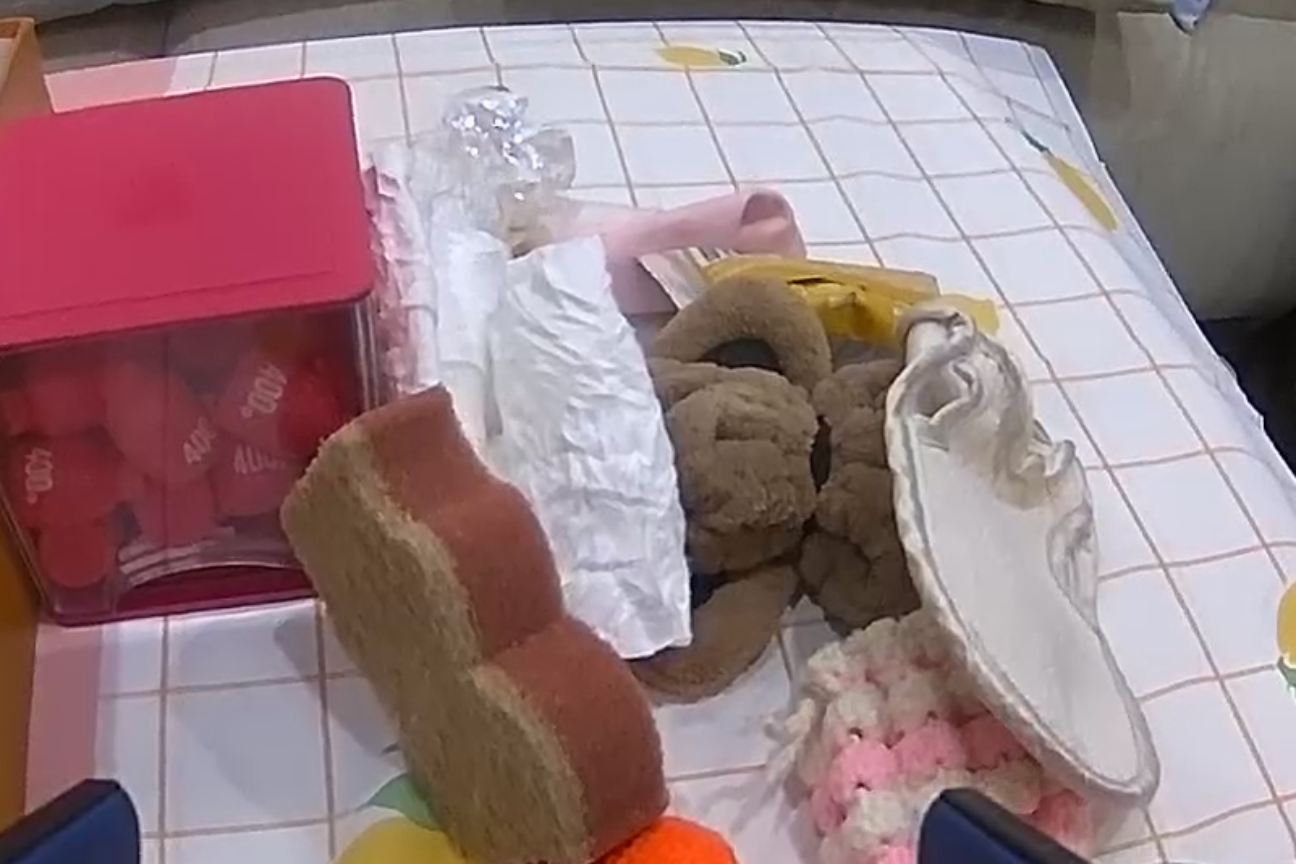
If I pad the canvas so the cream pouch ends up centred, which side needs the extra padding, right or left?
Right.
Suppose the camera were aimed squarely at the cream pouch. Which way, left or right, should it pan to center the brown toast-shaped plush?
Left.
